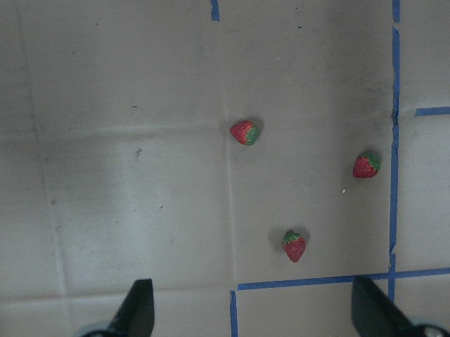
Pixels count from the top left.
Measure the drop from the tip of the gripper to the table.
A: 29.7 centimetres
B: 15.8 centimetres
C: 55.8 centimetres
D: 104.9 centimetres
A
